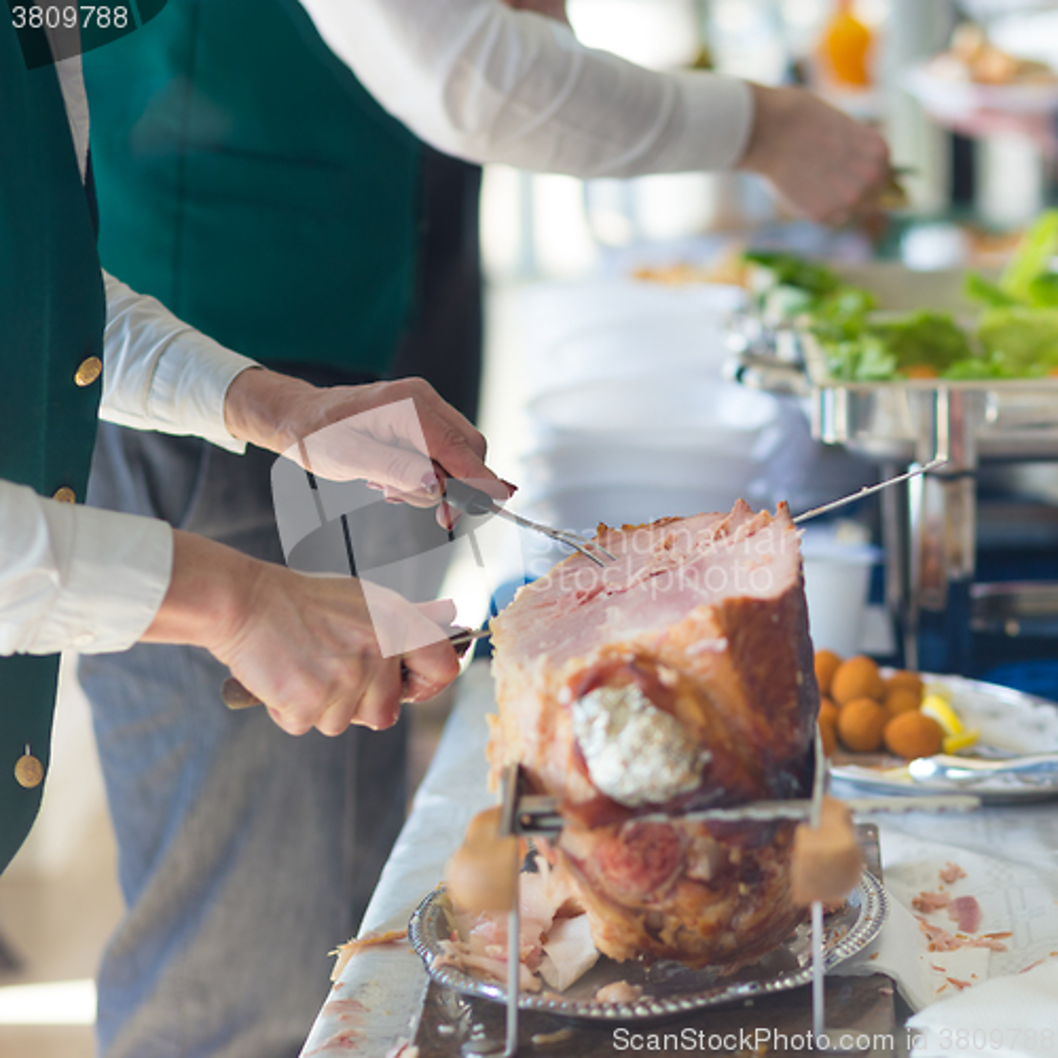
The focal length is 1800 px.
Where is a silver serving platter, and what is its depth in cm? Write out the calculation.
Position in the image: (667, 974)
Edges: (434, 978), (874, 936)
Size in pixels = √((874 − 434)² + (978 − 936)²) = 442 px
Actual size ≈ 22.7 cm
Depth = focal length × actual size / size in pixels = 1800 × 22.7 / 442 = 92.4 cm
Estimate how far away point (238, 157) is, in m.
1.440
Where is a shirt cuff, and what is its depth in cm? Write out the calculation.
Position in the image: (714, 119)
Edges: (712, 75), (718, 168)
Size in pixels = √((718 − 712)² + (168 − 75)²) = 93 px
Actual size ≈ 8.2 cm
Depth = focal length × actual size / size in pixels = 1800 × 8.2 / 93 = 158.7 cm
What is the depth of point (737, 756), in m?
0.899
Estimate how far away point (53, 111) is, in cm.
111.1
